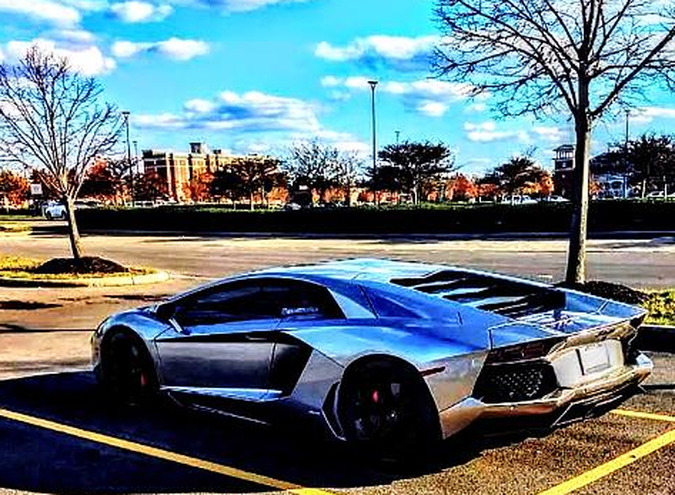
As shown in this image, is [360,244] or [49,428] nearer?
[49,428]

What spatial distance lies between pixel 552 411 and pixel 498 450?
2.15ft

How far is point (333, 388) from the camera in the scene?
463 cm

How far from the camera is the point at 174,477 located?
4.46 metres

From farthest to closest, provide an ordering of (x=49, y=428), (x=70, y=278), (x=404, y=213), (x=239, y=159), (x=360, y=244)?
1. (x=239, y=159)
2. (x=404, y=213)
3. (x=360, y=244)
4. (x=70, y=278)
5. (x=49, y=428)

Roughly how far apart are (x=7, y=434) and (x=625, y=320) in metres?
4.46

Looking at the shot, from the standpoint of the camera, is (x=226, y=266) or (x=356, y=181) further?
(x=356, y=181)

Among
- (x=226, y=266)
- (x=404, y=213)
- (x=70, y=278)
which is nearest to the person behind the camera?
(x=70, y=278)

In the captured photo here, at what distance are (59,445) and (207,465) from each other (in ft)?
4.05

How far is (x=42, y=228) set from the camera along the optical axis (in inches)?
1760

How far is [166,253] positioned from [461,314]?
832 inches

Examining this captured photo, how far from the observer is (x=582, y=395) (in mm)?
4360

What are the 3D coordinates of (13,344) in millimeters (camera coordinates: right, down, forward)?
(-3959, 1186, 9045)

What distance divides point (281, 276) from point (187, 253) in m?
19.5

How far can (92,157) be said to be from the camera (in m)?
17.1

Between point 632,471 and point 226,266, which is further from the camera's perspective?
point 226,266

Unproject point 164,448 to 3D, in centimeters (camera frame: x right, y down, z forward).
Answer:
(-117, 136, 499)

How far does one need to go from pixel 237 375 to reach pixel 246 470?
0.82 m

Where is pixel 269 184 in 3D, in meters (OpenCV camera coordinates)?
(-5.28, -4.86, 56.44)

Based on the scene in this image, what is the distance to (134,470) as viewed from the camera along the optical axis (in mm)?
4604

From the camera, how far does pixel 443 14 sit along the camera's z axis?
10448 millimetres

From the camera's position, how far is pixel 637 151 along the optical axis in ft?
169

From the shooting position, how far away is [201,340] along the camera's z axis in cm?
543
